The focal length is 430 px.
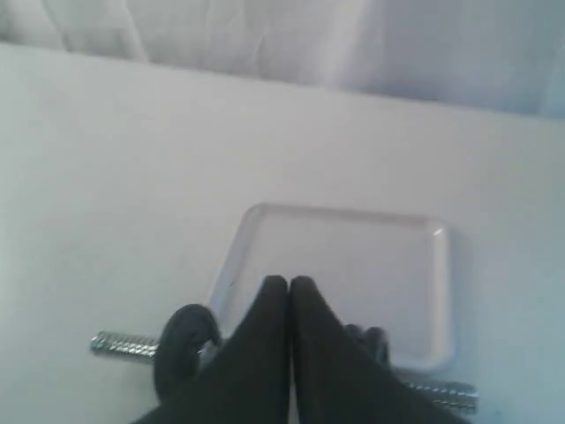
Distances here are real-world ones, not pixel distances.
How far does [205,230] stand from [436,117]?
0.41 m

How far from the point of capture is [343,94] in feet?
2.49

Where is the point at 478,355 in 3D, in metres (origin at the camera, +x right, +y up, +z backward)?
(0.196, -0.162, -0.438)

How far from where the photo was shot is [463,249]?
1.721 ft

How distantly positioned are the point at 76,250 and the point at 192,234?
0.15 metres

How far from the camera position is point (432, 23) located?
23.61 inches

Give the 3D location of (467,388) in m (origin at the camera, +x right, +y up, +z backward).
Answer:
(0.162, -0.170, -0.382)

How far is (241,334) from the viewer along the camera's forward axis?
0.09m

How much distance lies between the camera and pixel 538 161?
2.009 ft

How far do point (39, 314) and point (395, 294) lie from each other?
1.367ft

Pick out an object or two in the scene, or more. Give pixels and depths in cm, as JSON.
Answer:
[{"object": "bar", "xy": [124, 345], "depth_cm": 47.1}, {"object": "tray", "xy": [353, 256], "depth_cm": 53.0}]

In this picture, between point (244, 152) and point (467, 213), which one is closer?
point (467, 213)

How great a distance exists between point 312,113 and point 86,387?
20.03 inches

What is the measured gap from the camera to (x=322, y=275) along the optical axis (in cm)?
51.6

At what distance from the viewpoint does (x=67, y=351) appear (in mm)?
482

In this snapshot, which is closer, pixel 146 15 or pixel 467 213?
pixel 467 213

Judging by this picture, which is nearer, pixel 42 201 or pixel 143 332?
pixel 143 332

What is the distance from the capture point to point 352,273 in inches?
20.23
